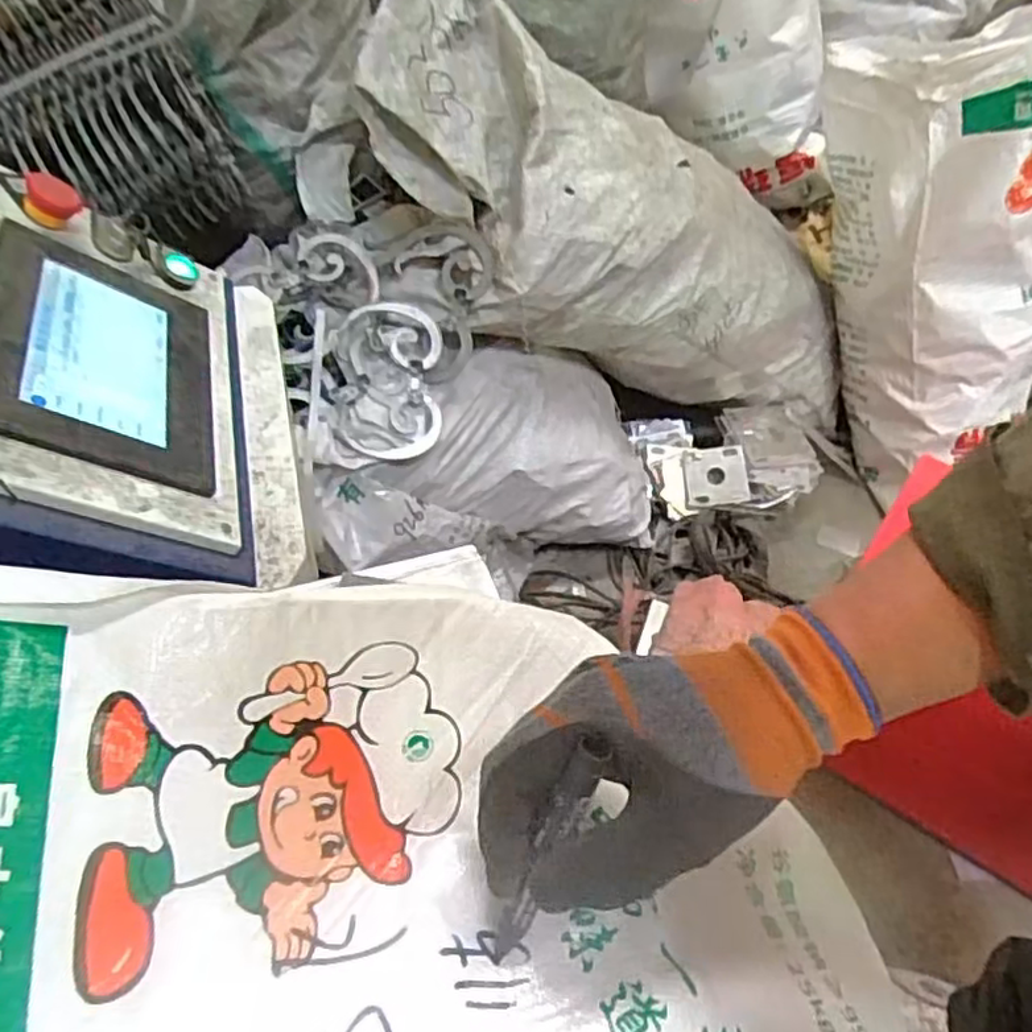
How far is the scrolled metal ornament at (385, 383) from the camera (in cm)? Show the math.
Opposite edges: (387, 301), (387, 463)
True span: about 21.3 cm
Span in the image = 463 - 301 = 162 px
Focal length: about 800 px
Distance = focal length * true span / span in the image = 800 * 21.3 / 162 = 105.2 cm
